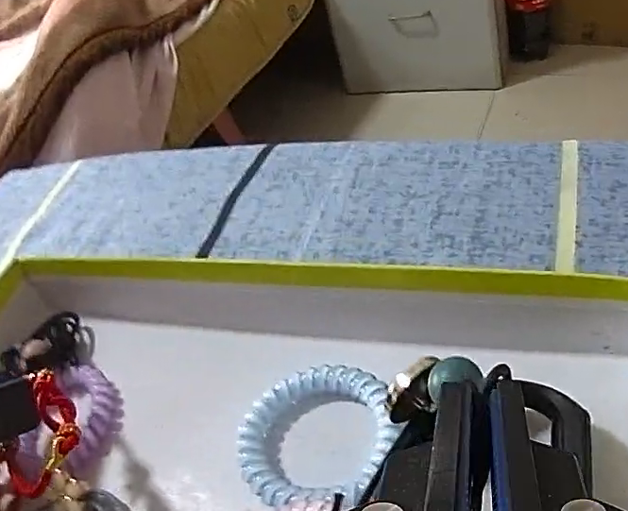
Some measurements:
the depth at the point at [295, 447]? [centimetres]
17.5 cm
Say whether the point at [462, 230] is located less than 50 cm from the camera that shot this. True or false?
True
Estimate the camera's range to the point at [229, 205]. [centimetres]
27.6 cm
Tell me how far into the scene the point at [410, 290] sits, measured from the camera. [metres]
0.174 m
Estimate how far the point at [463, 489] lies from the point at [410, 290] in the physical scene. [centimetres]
9.6 cm
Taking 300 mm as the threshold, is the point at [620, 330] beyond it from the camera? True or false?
False
